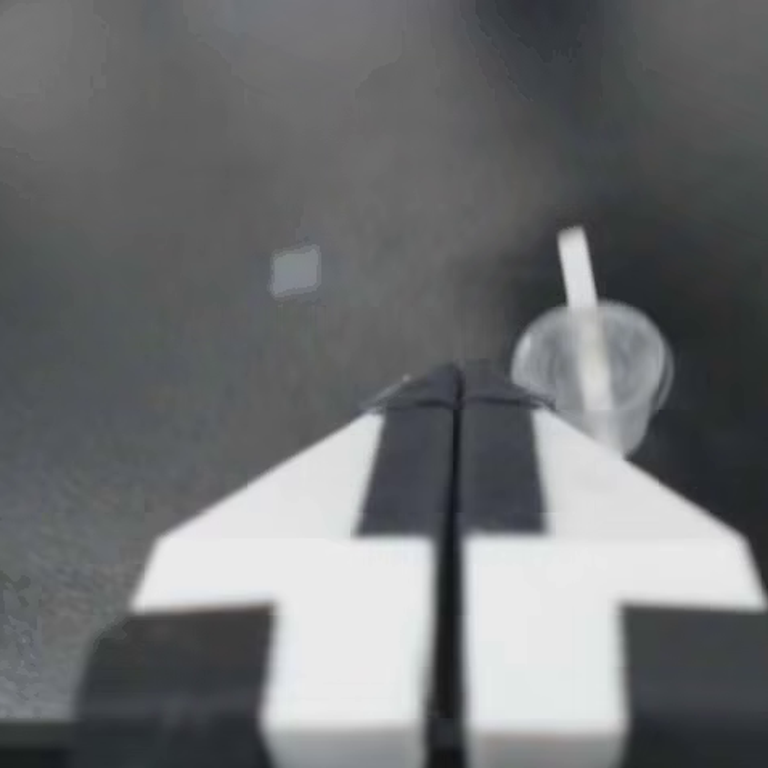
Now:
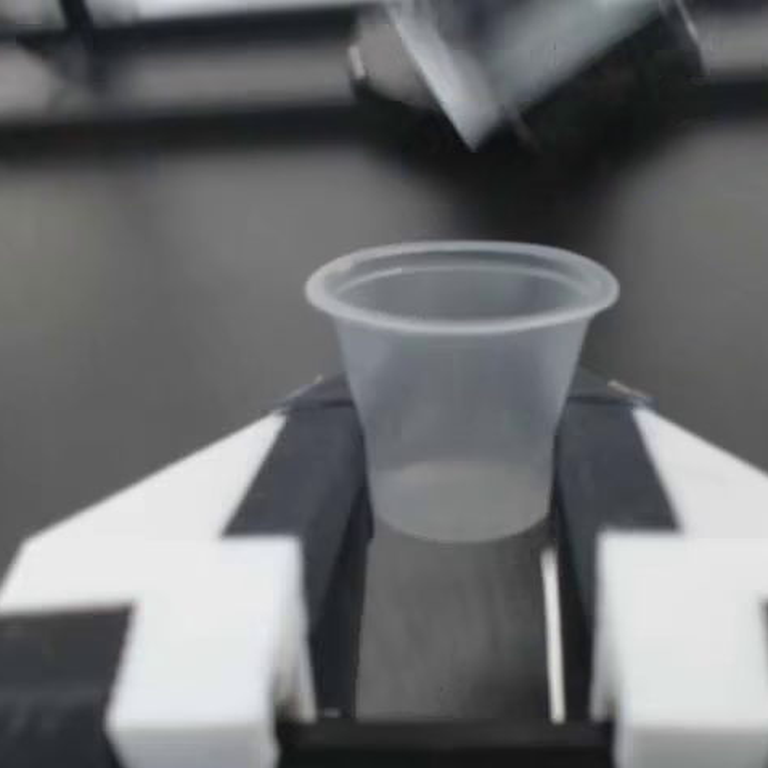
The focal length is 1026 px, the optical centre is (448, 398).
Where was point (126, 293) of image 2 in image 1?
[154, 74]
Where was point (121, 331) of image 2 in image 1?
[160, 112]
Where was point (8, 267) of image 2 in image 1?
[42, 69]
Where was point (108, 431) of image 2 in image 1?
[172, 204]
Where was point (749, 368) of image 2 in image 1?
[735, 44]
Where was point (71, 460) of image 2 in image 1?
[148, 235]
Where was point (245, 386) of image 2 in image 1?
[281, 143]
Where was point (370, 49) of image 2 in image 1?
out of view
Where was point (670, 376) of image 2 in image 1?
[662, 65]
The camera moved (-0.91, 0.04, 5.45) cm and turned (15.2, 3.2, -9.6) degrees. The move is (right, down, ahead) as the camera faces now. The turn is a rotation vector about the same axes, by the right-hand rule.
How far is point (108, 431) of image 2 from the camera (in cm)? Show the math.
In image 1: (172, 204)
Lens distortion: small
Corrected for the turn = (172, 204) rotated by (-15.2, -3.2, 9.6) degrees = (129, 429)
Parallax in x = 129 − 108 = 21 px
Pixels from centre = 129 − 448 = -319 px
Depth = (focal length × move right − pixels from centre × move ahead) / parallax = (1026 × (-0.91) − (-319) × 5.45) / 21 = (-933.66 − (-1738.55)) / 21 = 804.89 / 21 = 38.3 cm
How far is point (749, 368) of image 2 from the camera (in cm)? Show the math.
In image 1: (735, 44)
Lens distortion: small
Corrected for the turn = (735, 44) rotated by (-15.2, -3.2, 9.6) degrees = (692, 375)
Parallax in x = 692 − 749 = -57 px
Pixels from centre = 692 − 448 = 244 px
Depth = (focal length × move right − pixels from centre × move ahead) / parallax = (1026 × (-0.91) − 244 × 5.45) / (-57) = (-933.66 − 1329.8) / (-57) = -2263.46 / (-57) = 39.7 cm
